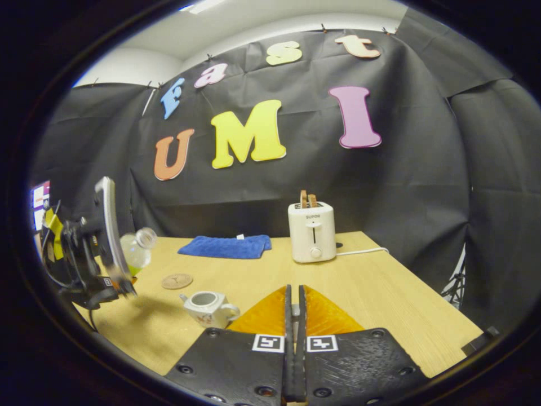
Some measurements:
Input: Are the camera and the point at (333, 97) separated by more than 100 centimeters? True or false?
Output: false
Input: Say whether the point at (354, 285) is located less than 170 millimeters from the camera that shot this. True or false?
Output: false
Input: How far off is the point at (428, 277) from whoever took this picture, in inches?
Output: Looks like 17.7 inches.
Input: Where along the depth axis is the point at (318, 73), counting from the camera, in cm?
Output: The depth is 61.6 centimeters.
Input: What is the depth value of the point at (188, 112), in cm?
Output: Approximately 87.6 centimeters.
